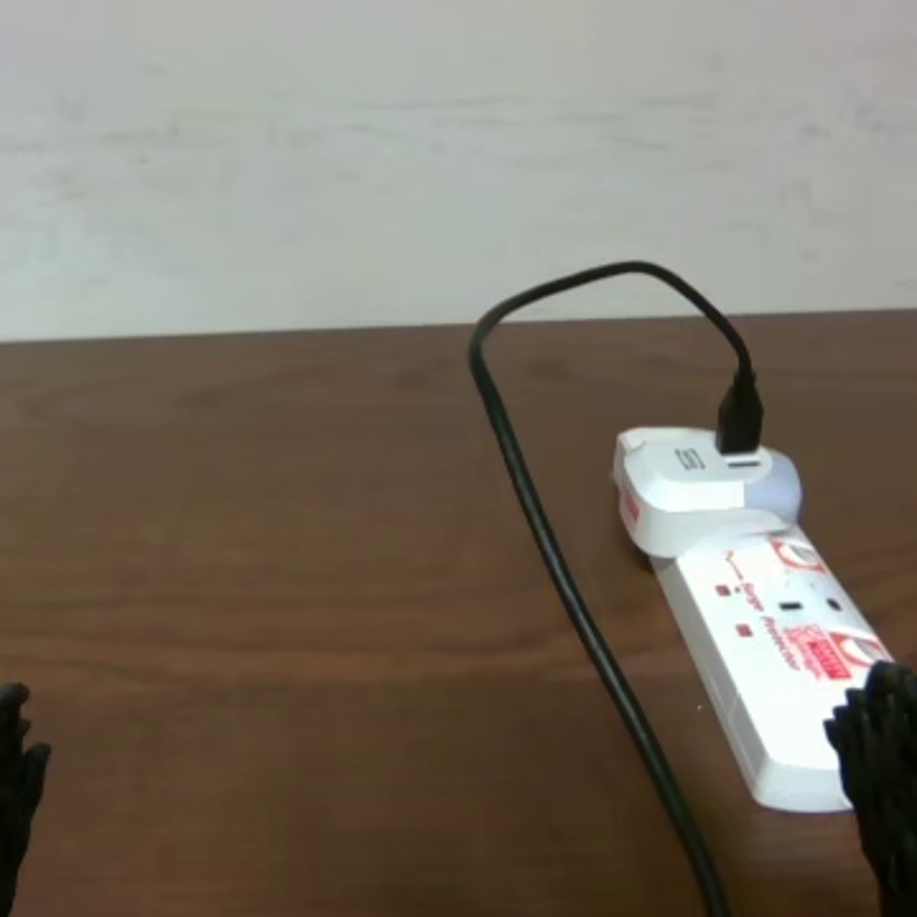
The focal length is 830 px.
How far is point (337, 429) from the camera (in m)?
0.492
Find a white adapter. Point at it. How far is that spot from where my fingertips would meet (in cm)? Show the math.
Where the fingertips would meet: at (413, 758), depth ≈ 9.5 cm
White adapter: at (783, 640), depth ≈ 29.9 cm
Ahead = object depth - fingertip depth = 29.9 - 9.5 = 20.4 cm
Right of the fingertips ≈ 13.4 cm
Down from the fingertips ≈ 3.3 cm
Total distance = √(ahead² + right² + down²) = √(20.4² + 13.4² + 3.3²) = 24.6 cm
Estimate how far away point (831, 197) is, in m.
0.576
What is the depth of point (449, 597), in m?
0.362
